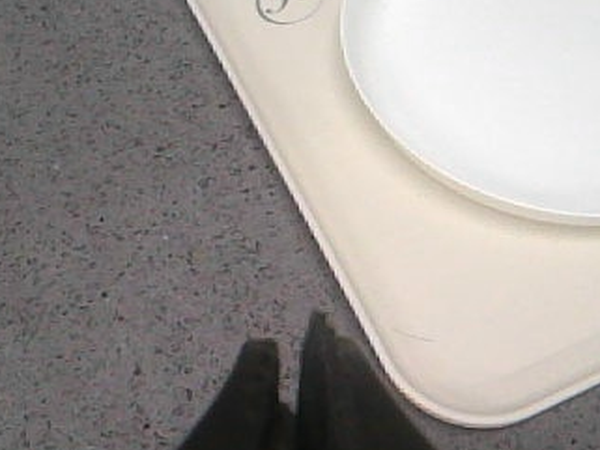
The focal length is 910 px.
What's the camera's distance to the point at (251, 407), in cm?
10.1cm
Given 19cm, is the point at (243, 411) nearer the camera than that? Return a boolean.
true
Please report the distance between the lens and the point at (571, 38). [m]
0.373m
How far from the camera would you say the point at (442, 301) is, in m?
0.317m
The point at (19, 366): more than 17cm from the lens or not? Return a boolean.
true
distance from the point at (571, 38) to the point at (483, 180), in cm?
8.2cm
